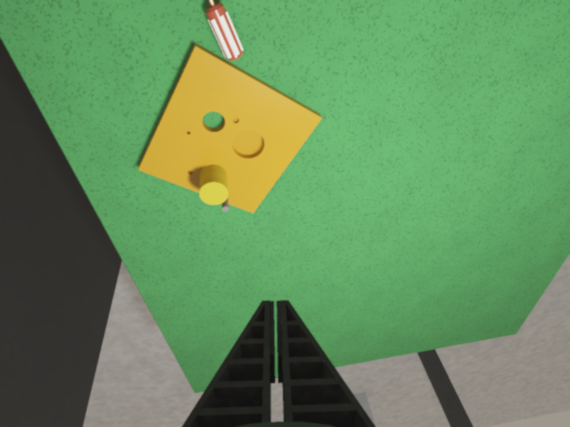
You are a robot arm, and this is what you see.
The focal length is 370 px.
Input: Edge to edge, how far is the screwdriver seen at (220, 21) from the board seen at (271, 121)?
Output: ~0.5 cm.
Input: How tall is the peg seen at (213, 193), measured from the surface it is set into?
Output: ~4.1 cm.
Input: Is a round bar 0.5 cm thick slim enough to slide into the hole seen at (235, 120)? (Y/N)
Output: Y.
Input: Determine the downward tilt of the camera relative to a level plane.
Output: ~48 degrees.
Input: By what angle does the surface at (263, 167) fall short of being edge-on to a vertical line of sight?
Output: ~90 degrees.
